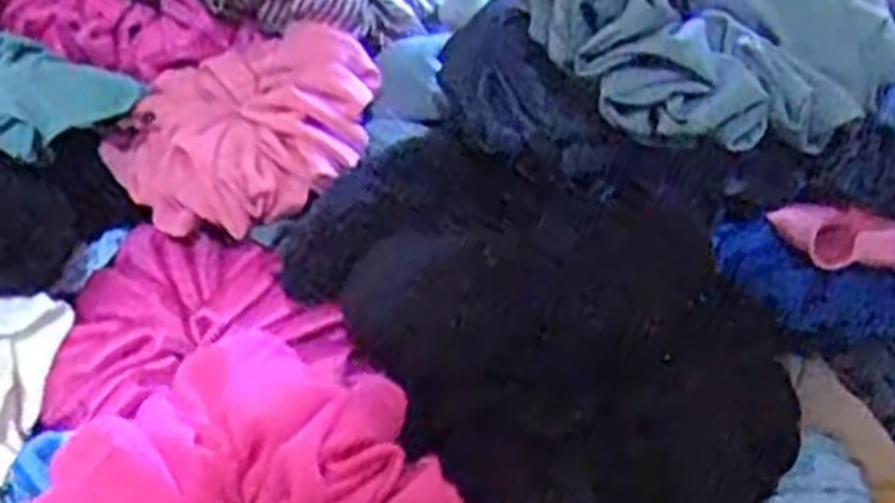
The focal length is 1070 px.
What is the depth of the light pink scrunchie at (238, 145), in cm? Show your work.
Endpoints: (126, 192), (379, 71)
Actual span ≈ 10.4 cm
Span in the image = √((379 - 126)² + (192 - 71)²) = 280 px
Distance from the camera = focal length × actual span / span in the image = 1070 × 10.4 / 280 = 39.7 cm
